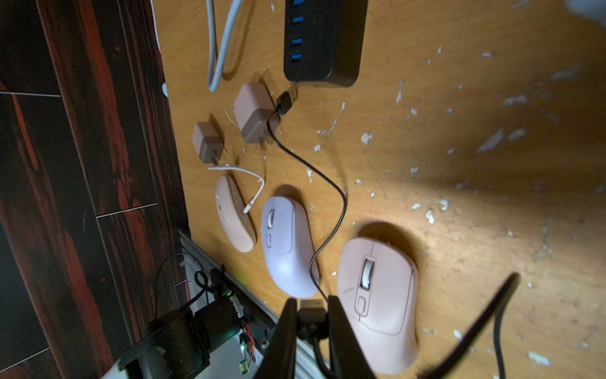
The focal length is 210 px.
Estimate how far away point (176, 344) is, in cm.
27.9
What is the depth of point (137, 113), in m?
0.48
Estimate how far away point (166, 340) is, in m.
0.27
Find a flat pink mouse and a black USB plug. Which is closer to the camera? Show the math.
Flat pink mouse: pixel (234, 217), depth ~ 29.0 cm
Black USB plug: pixel (310, 315), depth ~ 8.7 cm
Compare the depths: 8.7 < 29.0
Closer: black USB plug
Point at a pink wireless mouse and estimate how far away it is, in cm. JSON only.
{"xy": [377, 305], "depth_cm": 14.3}
